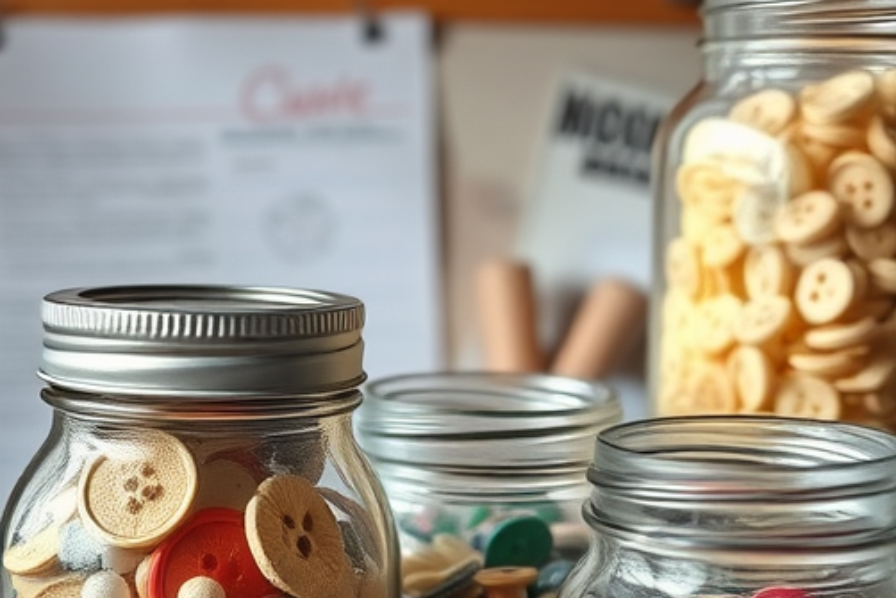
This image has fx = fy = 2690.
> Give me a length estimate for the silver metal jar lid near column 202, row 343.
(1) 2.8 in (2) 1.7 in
(1) 2.8 in
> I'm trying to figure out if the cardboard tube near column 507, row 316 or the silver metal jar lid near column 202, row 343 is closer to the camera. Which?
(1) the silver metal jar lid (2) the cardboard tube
(1) the silver metal jar lid
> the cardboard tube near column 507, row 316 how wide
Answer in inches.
0.8 in
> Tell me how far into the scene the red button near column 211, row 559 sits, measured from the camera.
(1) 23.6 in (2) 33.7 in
(1) 23.6 in
